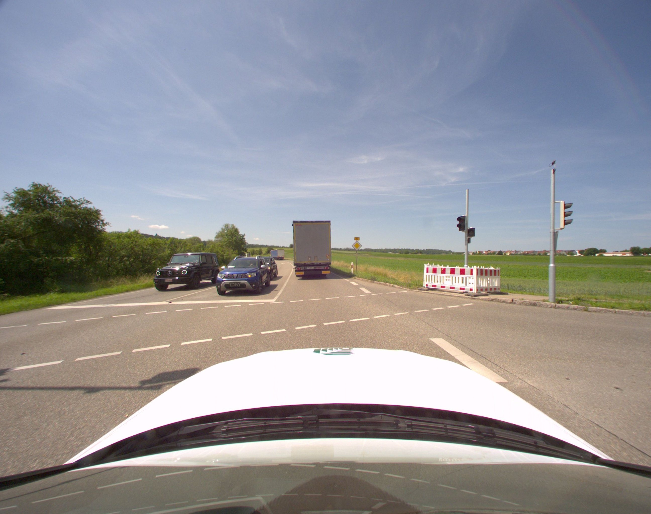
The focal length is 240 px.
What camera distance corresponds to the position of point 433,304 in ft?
26.0

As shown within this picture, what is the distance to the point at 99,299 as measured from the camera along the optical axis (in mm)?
10229

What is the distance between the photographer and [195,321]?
5.97 meters

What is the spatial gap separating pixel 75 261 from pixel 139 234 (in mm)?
8083

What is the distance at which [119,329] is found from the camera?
540cm

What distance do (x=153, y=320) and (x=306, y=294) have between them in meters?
5.37

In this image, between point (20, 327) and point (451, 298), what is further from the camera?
point (451, 298)

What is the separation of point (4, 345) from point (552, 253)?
13665mm

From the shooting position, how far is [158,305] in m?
8.42

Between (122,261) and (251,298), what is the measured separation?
74.9 ft

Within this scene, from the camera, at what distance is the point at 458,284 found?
1185 cm

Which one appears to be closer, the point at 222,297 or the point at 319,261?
the point at 222,297

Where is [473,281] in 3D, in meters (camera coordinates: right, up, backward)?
(6.64, -1.17, -11.28)

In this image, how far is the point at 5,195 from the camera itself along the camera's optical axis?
52.8 feet

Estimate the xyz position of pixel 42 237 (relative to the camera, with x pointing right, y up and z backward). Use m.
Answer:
(-19.14, 1.16, -16.18)

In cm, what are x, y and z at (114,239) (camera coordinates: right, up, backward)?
(-2113, 159, -2385)

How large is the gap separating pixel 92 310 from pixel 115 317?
6.29 ft

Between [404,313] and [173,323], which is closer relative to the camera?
[173,323]

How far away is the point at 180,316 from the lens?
6554mm

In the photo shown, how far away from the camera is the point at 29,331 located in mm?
5513

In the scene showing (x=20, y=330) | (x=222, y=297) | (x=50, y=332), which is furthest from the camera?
(x=222, y=297)

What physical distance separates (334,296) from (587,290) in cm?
1346

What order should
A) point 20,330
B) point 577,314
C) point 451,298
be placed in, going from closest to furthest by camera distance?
point 20,330 → point 577,314 → point 451,298
